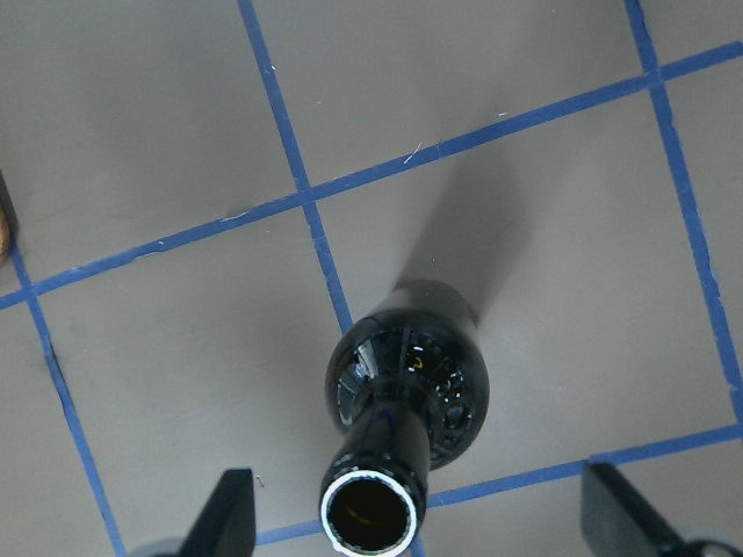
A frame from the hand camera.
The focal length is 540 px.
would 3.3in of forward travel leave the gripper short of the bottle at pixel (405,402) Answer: no
